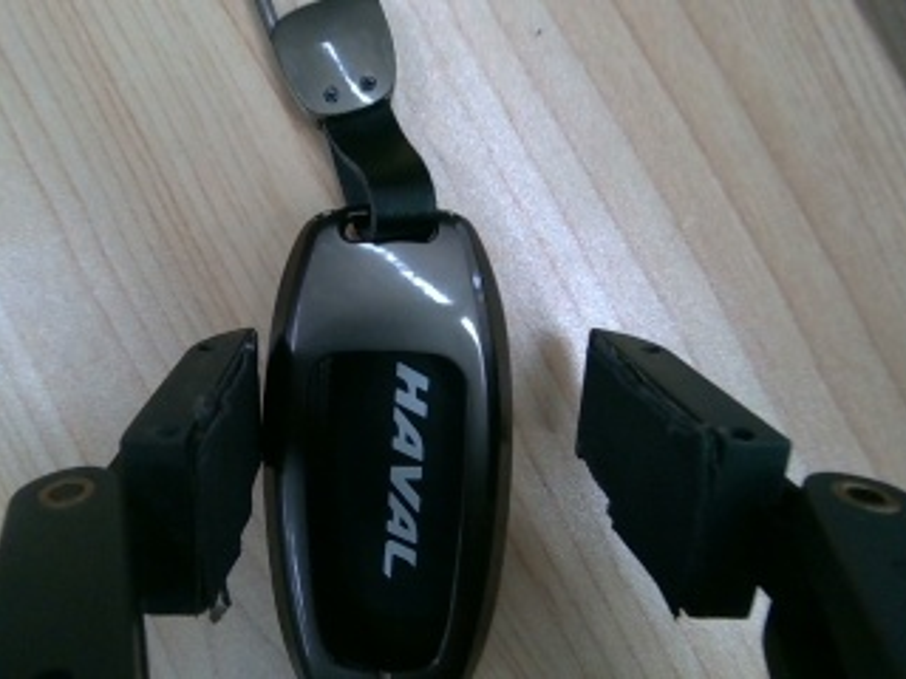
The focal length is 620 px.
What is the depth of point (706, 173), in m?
0.11
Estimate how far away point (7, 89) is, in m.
0.12
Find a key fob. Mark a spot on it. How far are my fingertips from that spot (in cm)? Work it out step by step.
Where the fingertips would meet: at (418, 374), depth ≈ 11.2 cm
Key fob: at (386, 403), depth ≈ 9.8 cm
Ahead = object depth - fingertip depth = 9.8 - 11.2 = -1.4 cm
Right of the fingertips ≈ -0.6 cm
Down from the fingertips ≈ 0.4 cm
Distance = √(ahead² + right² + down²) = √((-1.4)² + (-0.6)² + 0.4²) = 1.6 cm
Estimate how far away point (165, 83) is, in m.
0.12
